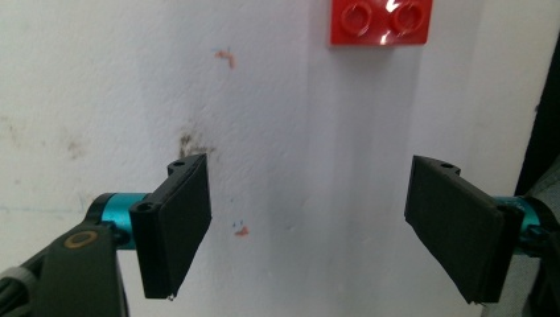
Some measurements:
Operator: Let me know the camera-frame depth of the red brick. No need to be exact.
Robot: 9 centimetres
